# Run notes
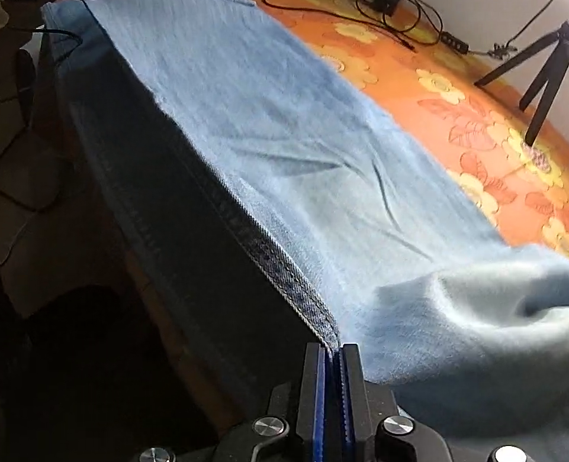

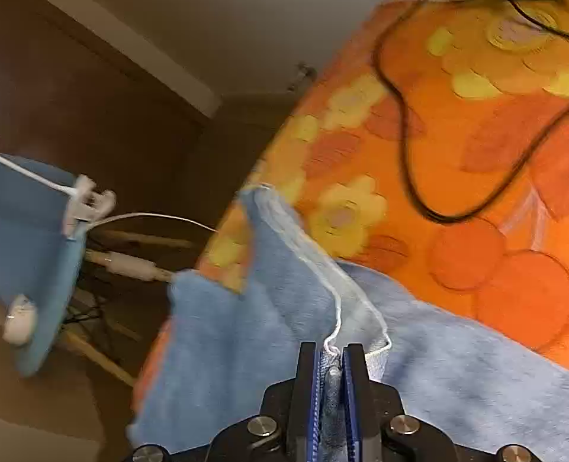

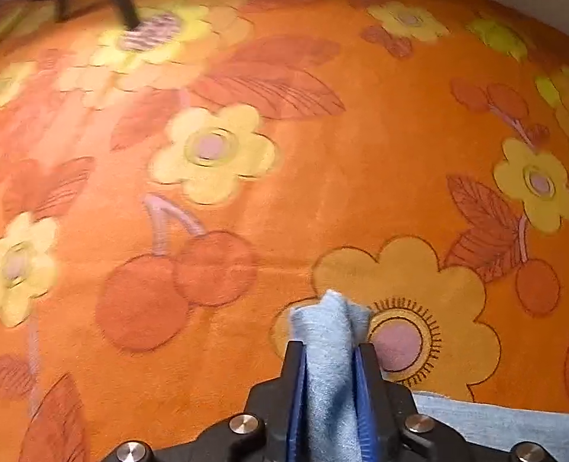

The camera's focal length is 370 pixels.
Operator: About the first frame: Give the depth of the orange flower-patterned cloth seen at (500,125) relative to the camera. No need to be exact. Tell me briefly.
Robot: The camera is separated from the orange flower-patterned cloth seen at (500,125) by 40 cm.
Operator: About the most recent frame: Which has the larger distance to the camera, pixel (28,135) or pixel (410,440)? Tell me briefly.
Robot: Between pixel (28,135) and pixel (410,440), the object deeper in the scene is pixel (28,135).
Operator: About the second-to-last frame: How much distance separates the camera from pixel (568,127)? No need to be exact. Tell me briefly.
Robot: Seen from the camera, pixel (568,127) lies at a depth of 15 cm.
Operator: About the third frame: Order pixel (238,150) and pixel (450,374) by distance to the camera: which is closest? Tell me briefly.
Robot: Comparing how far pixel (238,150) and pixel (450,374) are from the camera, the nearer is pixel (450,374).
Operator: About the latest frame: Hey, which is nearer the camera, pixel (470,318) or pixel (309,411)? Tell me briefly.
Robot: Between pixel (470,318) and pixel (309,411), the one that comes first in depth is pixel (309,411).
